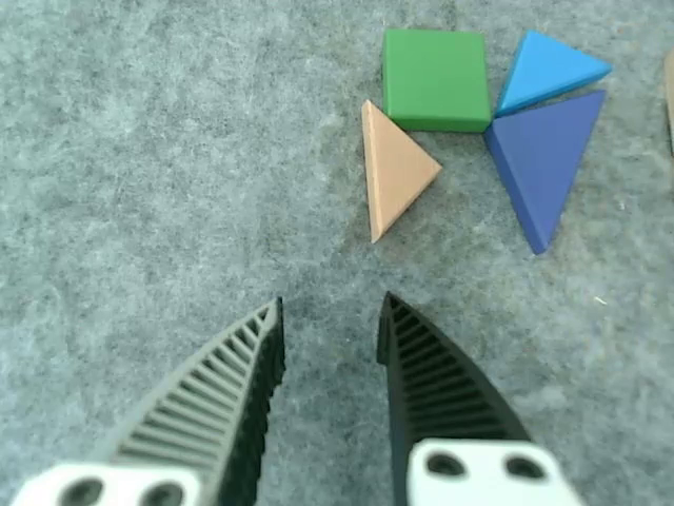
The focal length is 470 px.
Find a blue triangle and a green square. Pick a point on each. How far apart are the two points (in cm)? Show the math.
Blue triangle: pixel (537, 144), depth ~ 16.2 cm
Green square: pixel (436, 90), depth ~ 16.1 cm
Offset across the image ~ 3.9 cm
Depth offset = 16.2 - 16.1 = 0.1 cm
Straight-line distance = sqrt(offset across the image**2 + depth offset**2) = sqrt(3.9**2 + 0.1**2) = 3.9 cm
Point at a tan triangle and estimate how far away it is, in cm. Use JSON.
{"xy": [401, 169], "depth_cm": 15.3}
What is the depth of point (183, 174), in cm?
15.5
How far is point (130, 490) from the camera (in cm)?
6.8
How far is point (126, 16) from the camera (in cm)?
16.6
